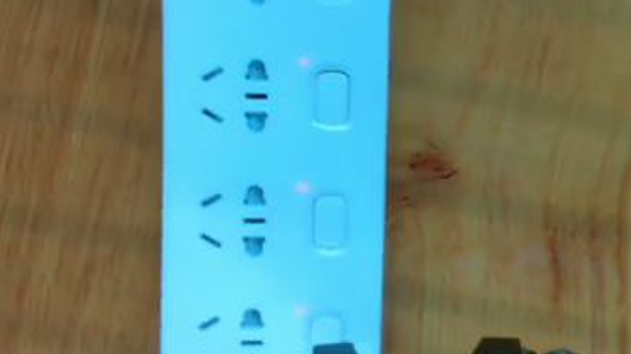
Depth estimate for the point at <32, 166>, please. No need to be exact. roughly 0.32 m
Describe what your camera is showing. A pale, bluish-white power strip with sockets, switches and small red lights lies on a brown wood-grain surface, with some dark objects at the bottom edge.
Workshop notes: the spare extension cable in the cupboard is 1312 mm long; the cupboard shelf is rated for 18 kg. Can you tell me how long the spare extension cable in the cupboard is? The spare extension cable is 1312 mm long.
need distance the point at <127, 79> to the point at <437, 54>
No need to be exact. roughly 0.11 m
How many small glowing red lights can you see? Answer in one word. Three
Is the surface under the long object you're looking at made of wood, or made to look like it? Yes, it is.
